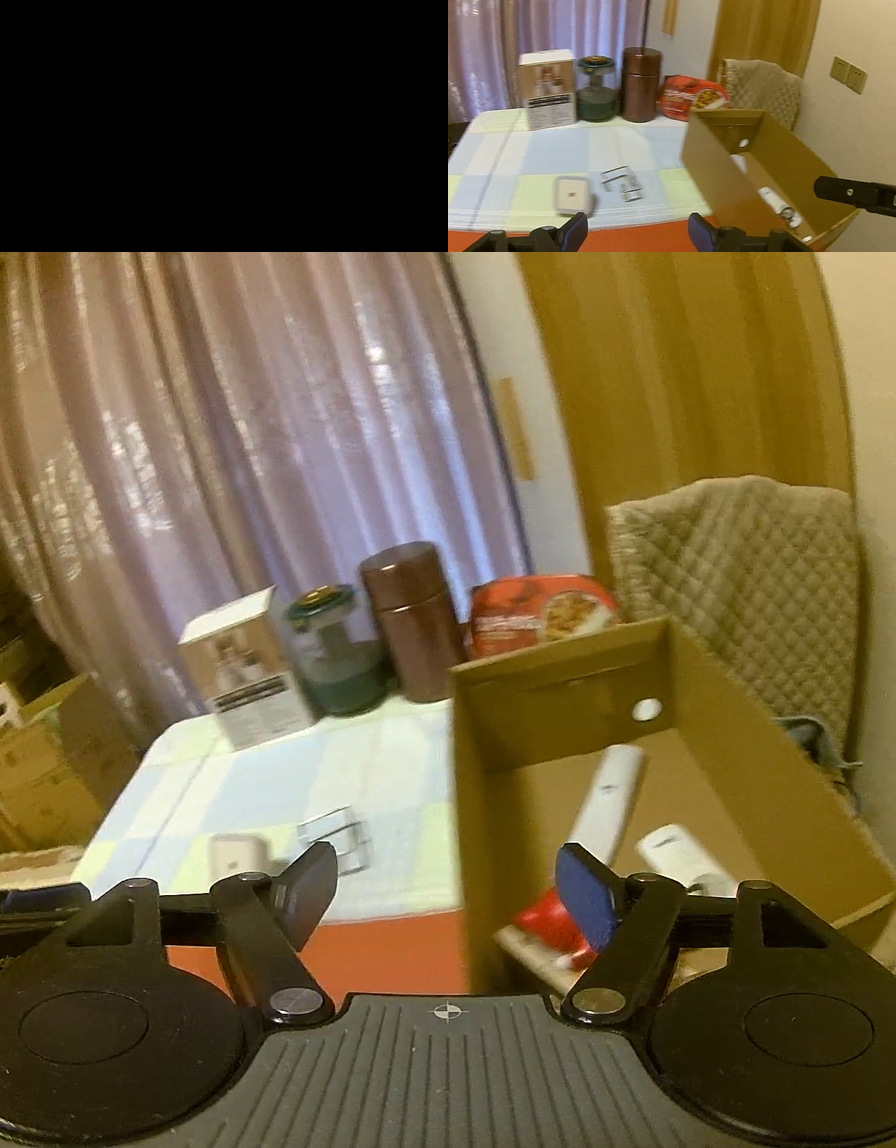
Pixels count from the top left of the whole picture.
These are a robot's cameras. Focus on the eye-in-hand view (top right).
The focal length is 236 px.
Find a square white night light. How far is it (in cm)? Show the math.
Location: (573, 196)
Endpoints: (553, 195), (592, 195)
Apparent span = 592 - 553 = 39 px
True span ≈ 6.5 cm
Depth = focal length · true span / apparent span = 236 · 6.5 / 39 = 39.3 cm
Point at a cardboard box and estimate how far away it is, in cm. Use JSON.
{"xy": [720, 177], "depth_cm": 37.1}
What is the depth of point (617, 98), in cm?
63.7
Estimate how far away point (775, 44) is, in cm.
69.0
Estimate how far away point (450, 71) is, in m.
1.099
